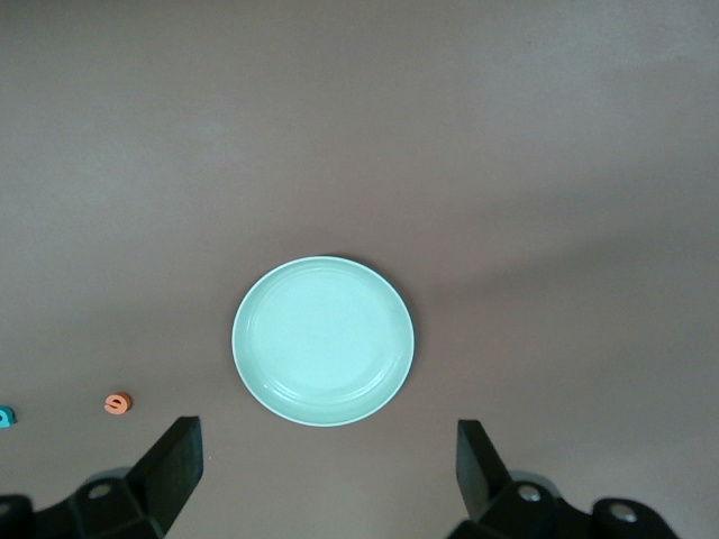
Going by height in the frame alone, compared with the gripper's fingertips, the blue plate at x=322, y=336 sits higher.
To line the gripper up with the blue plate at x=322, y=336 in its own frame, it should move 3.1 centimeters left and 5.2 centimeters down.
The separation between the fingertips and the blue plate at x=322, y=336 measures 33.2 centimeters.
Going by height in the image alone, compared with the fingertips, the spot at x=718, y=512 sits lower.
